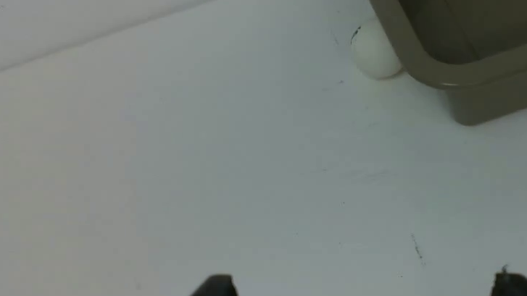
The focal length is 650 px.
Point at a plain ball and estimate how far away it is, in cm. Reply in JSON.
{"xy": [375, 58], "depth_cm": 43.3}
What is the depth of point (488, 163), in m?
0.407
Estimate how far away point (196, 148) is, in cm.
44.9
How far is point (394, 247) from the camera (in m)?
0.386
